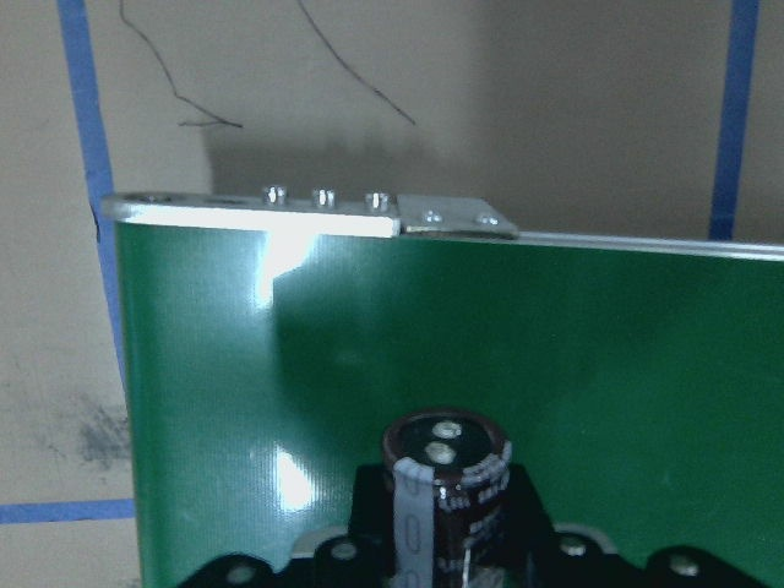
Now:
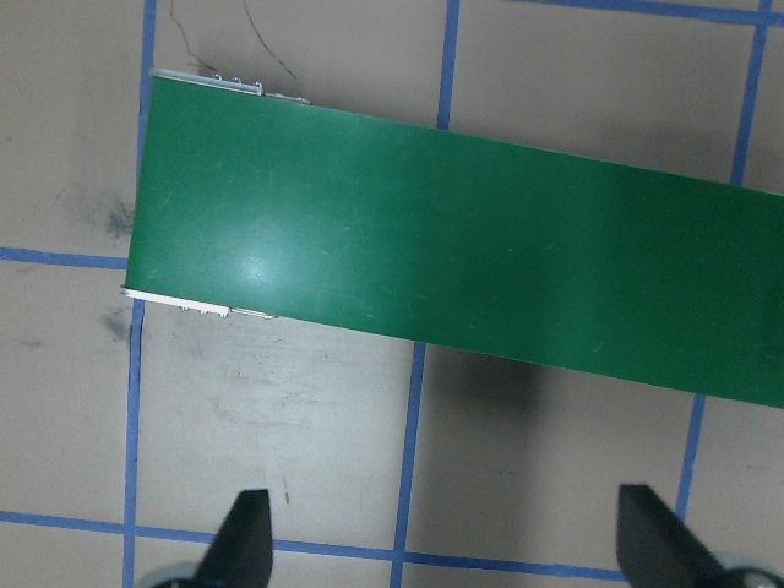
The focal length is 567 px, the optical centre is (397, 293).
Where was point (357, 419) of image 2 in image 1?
out of view
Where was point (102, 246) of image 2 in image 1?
[81, 485]
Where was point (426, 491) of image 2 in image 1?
out of view
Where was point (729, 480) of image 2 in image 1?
out of view
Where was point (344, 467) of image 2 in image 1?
out of view
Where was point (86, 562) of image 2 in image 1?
out of view
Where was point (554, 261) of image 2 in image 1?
out of view
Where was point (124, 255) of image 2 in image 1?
[124, 494]
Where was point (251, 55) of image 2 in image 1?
[312, 86]
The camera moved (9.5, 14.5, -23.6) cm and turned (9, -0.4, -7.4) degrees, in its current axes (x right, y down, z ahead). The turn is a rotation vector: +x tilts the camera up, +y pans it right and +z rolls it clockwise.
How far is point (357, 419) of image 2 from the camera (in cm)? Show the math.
Match in image 1: out of view, so can't triangulate
Depth ≈ 48.8 cm
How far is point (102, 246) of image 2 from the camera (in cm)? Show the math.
Match in image 1: (81, 485)
Lens distortion: small
Without the rotation = (81, 485) rotated by (-9, 0.4, 7.4) degrees = (37, 543)
Disparity in y = 543 − 246 = 297 px
Pixels from centre = 543 − 293 = 250 px
Depth = (focal length × move down − pixels from centre × move ahead) / disparity = (567 × 14.5 − 250 × (-23.6)) / 297 = (8221.5 − (-5900)) / 297 = 14121.5 / 297 = 47.5 cm
